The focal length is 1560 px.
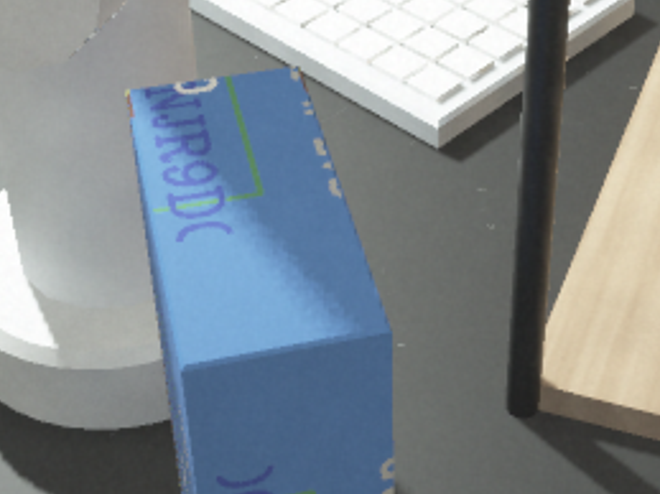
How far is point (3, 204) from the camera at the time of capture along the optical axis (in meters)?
0.54

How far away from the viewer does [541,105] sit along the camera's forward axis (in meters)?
0.42

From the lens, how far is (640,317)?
0.52 metres

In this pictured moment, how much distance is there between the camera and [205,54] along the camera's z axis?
2.185 feet

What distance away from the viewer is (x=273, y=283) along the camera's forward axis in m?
0.30

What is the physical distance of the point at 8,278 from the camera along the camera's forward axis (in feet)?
1.69

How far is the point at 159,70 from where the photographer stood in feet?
1.50

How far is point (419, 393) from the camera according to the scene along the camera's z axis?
518 millimetres
